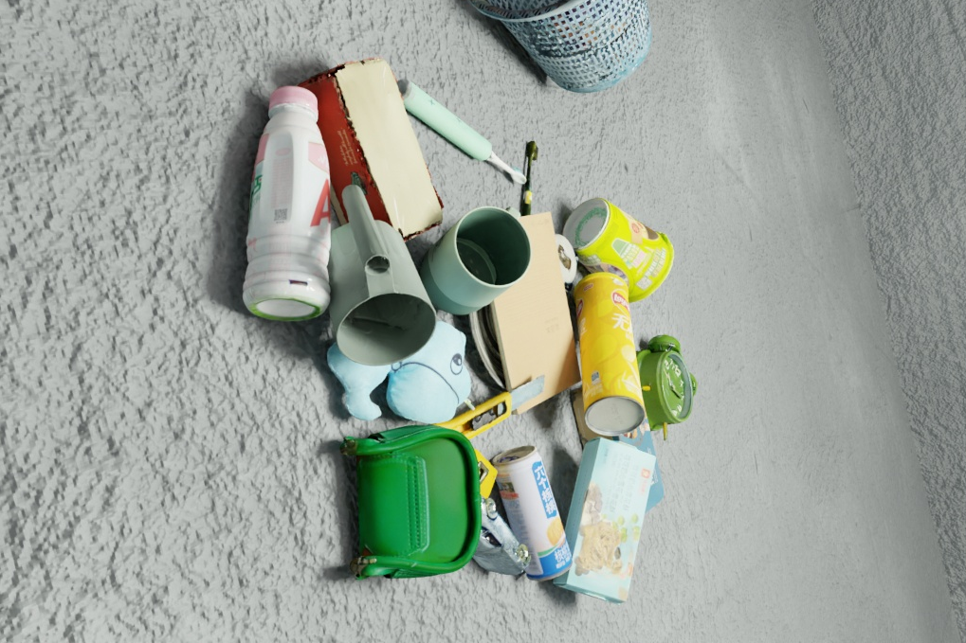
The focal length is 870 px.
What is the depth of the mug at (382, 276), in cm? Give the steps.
Edge pixels: (345, 186), (418, 351)
True span parallel to the image plane ~ 15.1 cm
Apparent span = sqrt((418 - 345)**2 + (351 - 186)**2) = 180 px
Depth = focal length * true span / apparent span = 870 * 15.1 / 180 = 73.0 cm
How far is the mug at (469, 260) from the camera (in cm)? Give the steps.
Edge pixels: (429, 297), (521, 223)
True span parallel to the image plane ~ 11.8 cm
Apparent span = sqrt((521 - 429)**2 + (297 - 223)**2) = 118 px
Depth = focal length * true span / apparent span = 870 * 11.8 / 118 = 87.0 cm
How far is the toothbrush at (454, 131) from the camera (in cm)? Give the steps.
Edge pixels: (398, 87), (525, 182)
True span parallel to the image plane ~ 17.9 cm
Apparent span = sqrt((525 - 398)**2 + (182 - 87)**2) = 159 px
Depth = focal length * true span / apparent span = 870 * 17.9 / 159 = 97.9 cm
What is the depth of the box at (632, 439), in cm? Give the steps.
Edge pixels: (570, 393), (664, 492)
True span parallel to the image plane ~ 17.3 cm
Apparent span = sqrt((664 - 570)**2 + (492 - 393)**2) = 137 px
Depth = focal length * true span / apparent span = 870 * 17.3 / 137 = 109.9 cm
